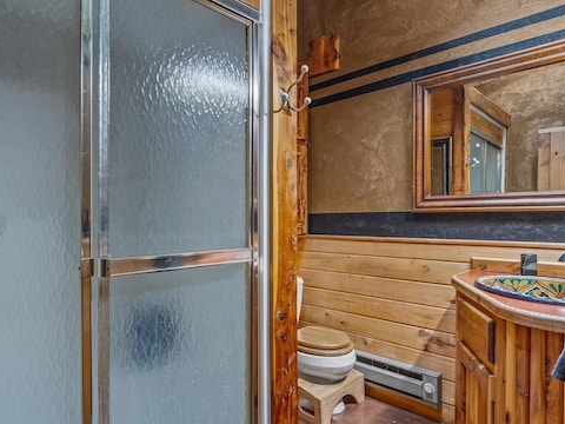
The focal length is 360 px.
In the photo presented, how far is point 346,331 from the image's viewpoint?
8.13ft

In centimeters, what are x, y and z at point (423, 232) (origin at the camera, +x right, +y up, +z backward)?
(82, -12, -220)

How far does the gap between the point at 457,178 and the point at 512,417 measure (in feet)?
4.05

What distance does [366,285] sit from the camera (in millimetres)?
2401

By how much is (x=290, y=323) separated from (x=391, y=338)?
1.18m

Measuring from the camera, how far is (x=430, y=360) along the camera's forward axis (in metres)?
2.14

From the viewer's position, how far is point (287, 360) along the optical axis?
1.34 meters

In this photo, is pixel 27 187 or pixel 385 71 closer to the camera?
pixel 27 187

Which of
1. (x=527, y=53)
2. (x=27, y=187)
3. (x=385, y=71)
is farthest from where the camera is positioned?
(x=385, y=71)

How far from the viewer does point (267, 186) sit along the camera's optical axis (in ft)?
4.20

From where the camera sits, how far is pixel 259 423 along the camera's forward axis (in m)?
1.26

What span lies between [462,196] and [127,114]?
179cm

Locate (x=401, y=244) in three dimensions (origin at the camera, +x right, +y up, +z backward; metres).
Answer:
(0.72, -0.20, -2.27)

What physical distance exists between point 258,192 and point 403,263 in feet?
4.40

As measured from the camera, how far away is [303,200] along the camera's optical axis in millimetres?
2642

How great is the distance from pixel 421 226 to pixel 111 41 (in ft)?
6.20

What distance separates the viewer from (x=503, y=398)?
1.25m

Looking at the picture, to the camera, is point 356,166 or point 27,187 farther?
point 356,166

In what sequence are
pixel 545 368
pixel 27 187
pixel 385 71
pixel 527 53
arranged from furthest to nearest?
pixel 385 71 > pixel 527 53 > pixel 545 368 > pixel 27 187

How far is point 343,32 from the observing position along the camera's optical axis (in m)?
2.56

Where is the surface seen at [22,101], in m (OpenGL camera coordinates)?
(-0.58, 0.25, -0.77)

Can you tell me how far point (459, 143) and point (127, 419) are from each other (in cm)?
203
